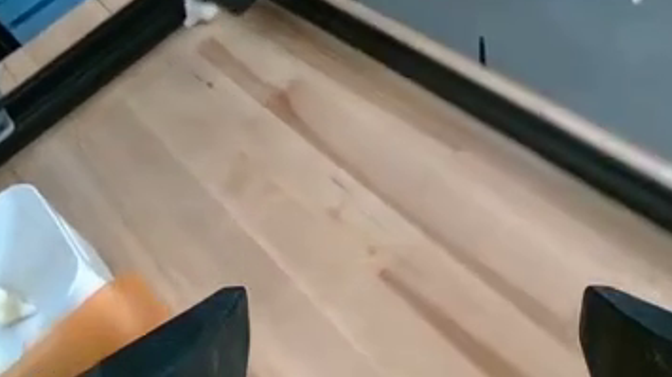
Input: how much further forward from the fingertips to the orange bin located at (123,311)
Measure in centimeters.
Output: Roughly 25.9 cm
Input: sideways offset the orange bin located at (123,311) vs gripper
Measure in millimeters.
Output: Left: 176 mm
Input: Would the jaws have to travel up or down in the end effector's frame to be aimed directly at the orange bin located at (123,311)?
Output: Down
